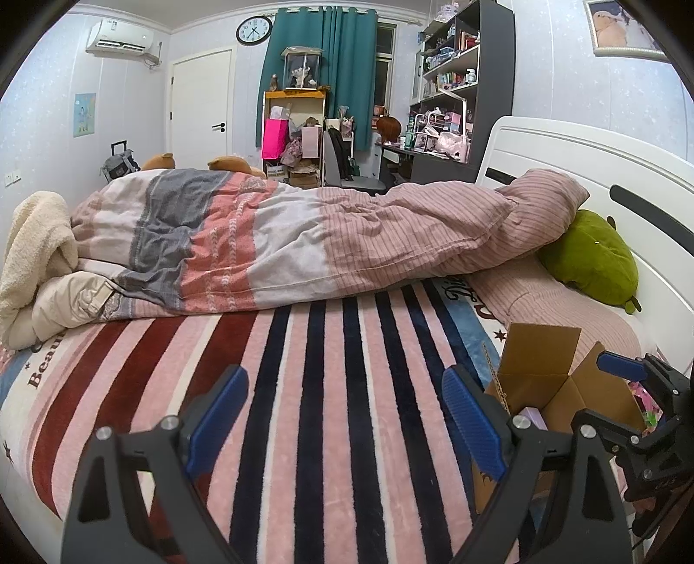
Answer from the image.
Operator: What's the camera-distance offset of pixel 291,180 beyond the rolled duvet seen at 304,234? Measure in metres. Number only.
Robot: 1.963
Operator: Where along the depth axis is pixel 466,338, counting from the camera? Measure in metres. Number only.
Robot: 0.488
Operator: Estimate the distance between the camera and pixel 318,292. Measure in metres. Number only.
Robot: 0.514
Operator: Less than 0.2 m from the camera: is that where pixel 415,240 is?
Robot: no
Operator: I'd like the distance from the camera to pixel 293,144. Measure in metres. Number only.
Robot: 2.213
Operator: Work out how far pixel 476,282 is from the camera's viewpoint. Measure in metres. Number only.
Robot: 0.617
Operator: What is the depth value of pixel 204,154? Measure in metres. Number only.
Robot: 2.448
